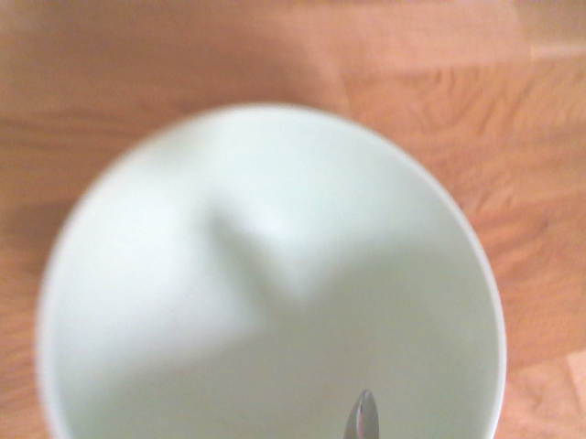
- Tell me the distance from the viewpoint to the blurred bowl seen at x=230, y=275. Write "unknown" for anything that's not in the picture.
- 32.3cm
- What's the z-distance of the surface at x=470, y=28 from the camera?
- 42.4cm
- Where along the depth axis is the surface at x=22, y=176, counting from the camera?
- 30.8cm
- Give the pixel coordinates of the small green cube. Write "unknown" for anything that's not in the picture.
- unknown
